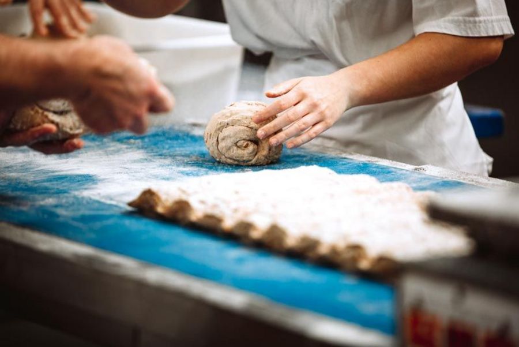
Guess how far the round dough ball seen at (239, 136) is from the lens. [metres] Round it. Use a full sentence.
The z-distance from the camera to the round dough ball seen at (239, 136) is 1.70 m.
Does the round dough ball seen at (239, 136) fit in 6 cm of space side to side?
no
